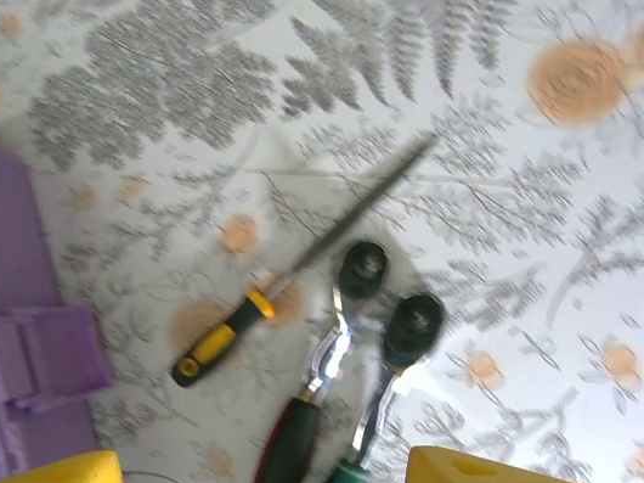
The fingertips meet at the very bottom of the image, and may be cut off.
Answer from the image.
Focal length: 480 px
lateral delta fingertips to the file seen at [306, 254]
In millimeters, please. It's 24mm right.
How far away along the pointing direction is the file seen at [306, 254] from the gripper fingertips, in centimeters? The file seen at [306, 254] is 15.5cm ahead.
